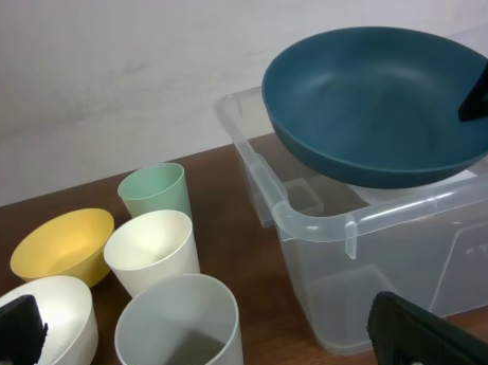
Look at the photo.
Q: Which vertical edge of the frame is the closest one to the yellow bowl at 58,250, left or right?
A: Left
Q: To put the mint cup at 141,186 dead centre, is aiming the camera a bit more to the left the correct fix?
A: Yes
Q: If the camera had to dodge the white bowl at 61,292, which way should it dodge, right or left?
A: Right
